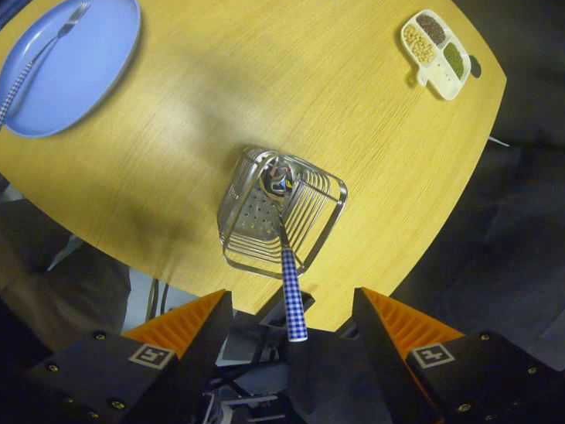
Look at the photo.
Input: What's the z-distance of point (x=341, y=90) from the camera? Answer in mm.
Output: 268
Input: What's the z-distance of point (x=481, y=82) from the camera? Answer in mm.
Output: 335
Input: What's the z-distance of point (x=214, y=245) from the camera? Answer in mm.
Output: 275
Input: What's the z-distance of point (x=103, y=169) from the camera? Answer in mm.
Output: 216
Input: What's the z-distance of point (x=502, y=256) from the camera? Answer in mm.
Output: 390
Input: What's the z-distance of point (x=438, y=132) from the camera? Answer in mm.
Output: 328
